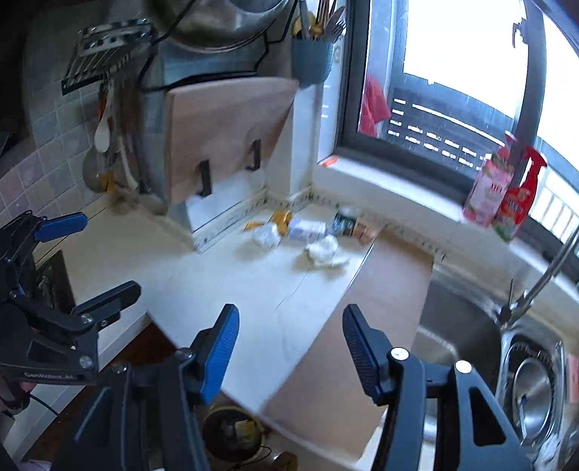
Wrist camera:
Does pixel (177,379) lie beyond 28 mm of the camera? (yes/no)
yes
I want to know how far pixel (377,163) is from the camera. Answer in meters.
approx. 0.646 m
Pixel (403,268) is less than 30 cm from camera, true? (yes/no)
no
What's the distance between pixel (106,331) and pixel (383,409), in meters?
approx. 0.527 m
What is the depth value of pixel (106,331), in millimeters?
approx. 328 mm
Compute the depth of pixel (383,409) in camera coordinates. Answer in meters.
approx. 0.255 m
